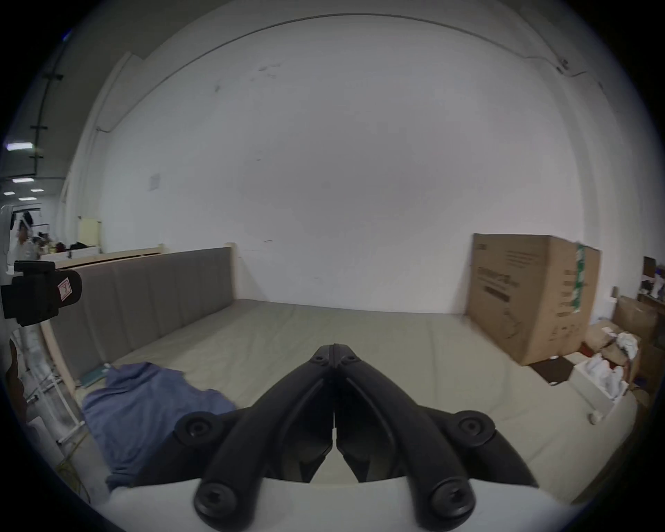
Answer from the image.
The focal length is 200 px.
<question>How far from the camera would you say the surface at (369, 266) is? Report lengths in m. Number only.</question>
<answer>1.098</answer>
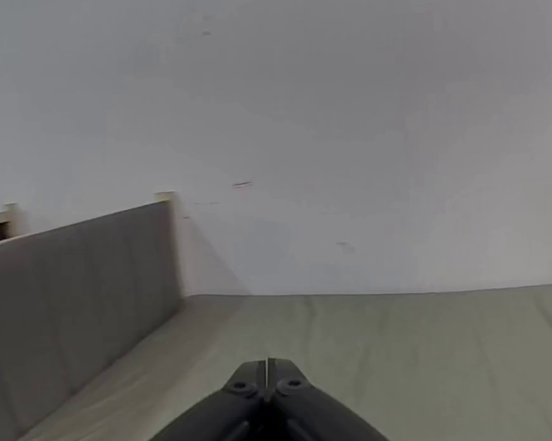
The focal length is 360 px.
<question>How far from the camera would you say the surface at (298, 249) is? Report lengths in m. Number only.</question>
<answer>1.196</answer>
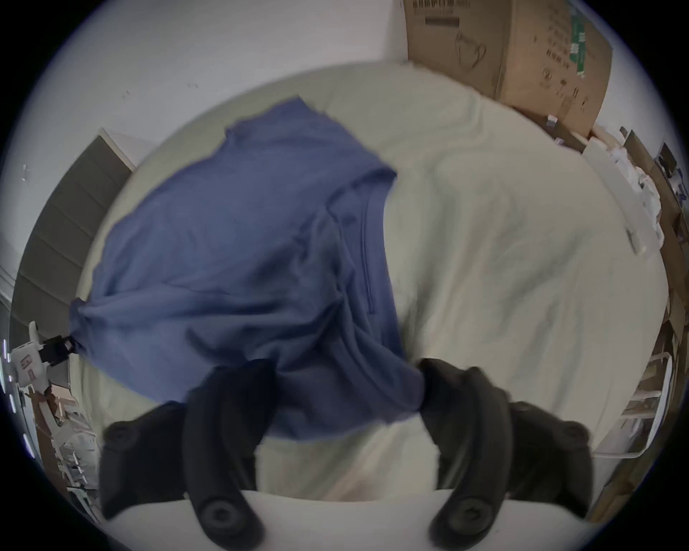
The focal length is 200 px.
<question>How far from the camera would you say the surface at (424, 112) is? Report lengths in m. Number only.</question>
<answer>0.226</answer>
